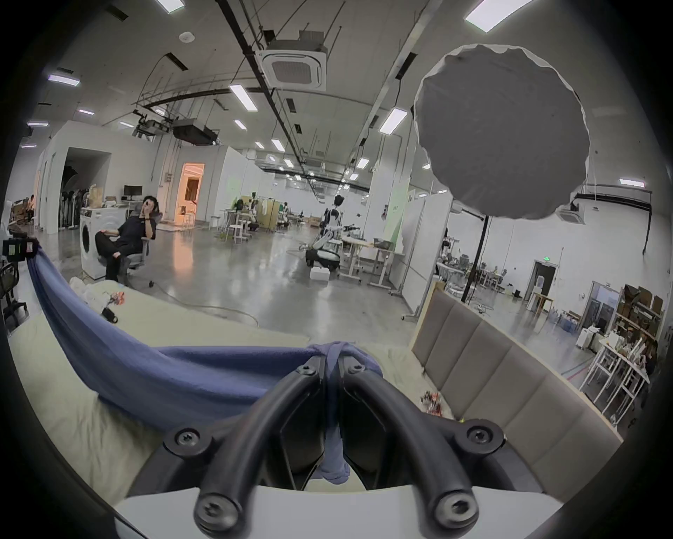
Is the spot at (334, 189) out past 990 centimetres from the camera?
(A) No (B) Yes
A
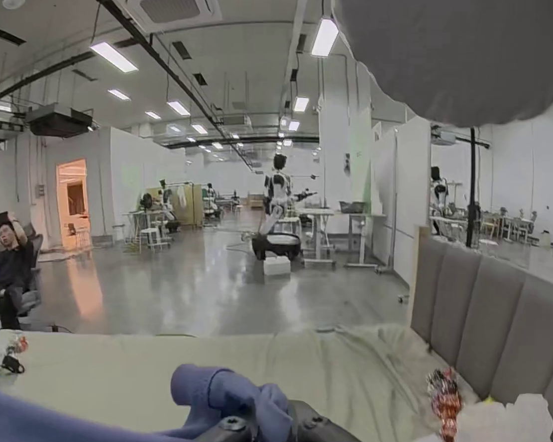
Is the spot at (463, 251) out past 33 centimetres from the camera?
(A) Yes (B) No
A
